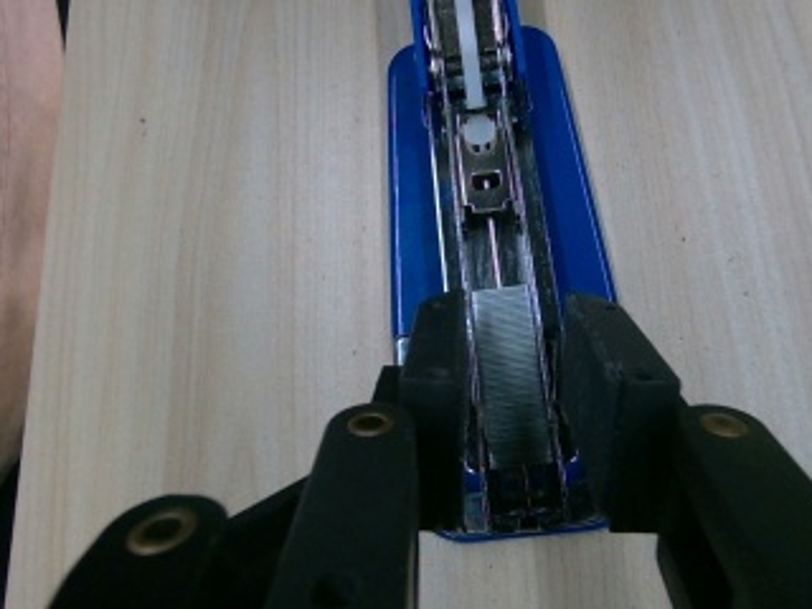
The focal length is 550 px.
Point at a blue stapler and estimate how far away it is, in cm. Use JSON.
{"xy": [498, 239], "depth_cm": 12.6}
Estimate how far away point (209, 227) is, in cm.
16.1
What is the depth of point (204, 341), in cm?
15.3
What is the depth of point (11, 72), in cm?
18.8
